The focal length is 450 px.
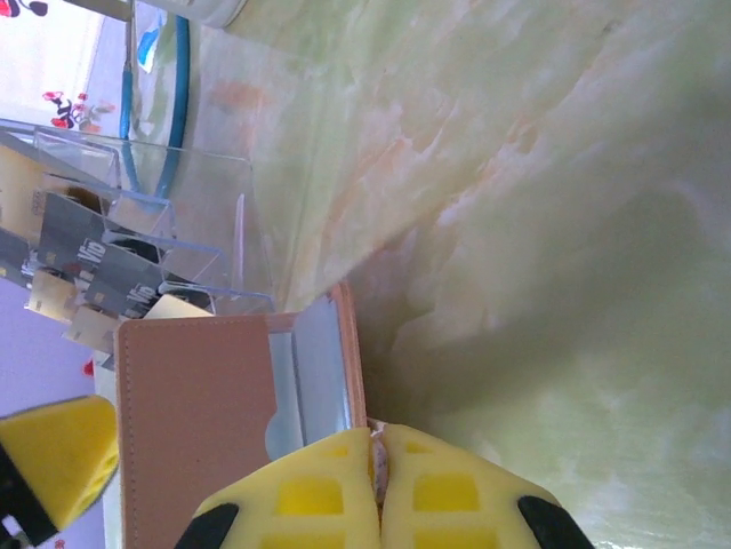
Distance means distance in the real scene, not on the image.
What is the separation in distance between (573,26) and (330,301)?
9.7 centimetres

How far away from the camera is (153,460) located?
0.144m

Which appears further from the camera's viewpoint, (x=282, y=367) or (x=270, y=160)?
(x=270, y=160)

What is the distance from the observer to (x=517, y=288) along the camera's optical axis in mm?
123

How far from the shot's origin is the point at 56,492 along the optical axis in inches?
7.07

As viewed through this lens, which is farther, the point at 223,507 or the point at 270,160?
the point at 270,160

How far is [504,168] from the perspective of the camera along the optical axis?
12.6cm

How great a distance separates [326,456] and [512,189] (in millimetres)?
87

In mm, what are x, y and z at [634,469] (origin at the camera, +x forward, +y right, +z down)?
(101, 61, 44)

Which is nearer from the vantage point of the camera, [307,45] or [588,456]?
[588,456]

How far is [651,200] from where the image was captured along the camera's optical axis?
98 millimetres

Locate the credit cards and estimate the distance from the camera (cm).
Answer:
(97, 280), 23.7 cm

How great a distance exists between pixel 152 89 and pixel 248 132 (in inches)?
8.61

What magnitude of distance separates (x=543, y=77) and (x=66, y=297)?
0.312 meters

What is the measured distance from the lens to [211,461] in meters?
0.149

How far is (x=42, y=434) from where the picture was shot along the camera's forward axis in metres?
0.184

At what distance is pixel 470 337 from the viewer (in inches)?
5.34

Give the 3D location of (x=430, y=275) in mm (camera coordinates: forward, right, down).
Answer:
(148, 20, 0)
